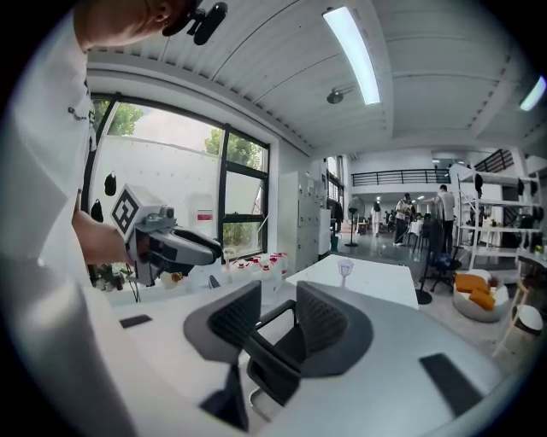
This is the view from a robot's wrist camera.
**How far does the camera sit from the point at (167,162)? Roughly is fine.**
Somewhere near 124 centimetres.

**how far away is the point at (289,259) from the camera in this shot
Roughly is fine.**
Its depth is about 211 centimetres.

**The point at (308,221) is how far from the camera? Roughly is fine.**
Roughly 225 centimetres from the viewpoint.

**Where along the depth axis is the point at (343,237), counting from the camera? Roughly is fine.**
Roughly 437 centimetres.

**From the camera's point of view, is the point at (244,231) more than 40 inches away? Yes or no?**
yes

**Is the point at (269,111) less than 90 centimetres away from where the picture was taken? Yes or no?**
no

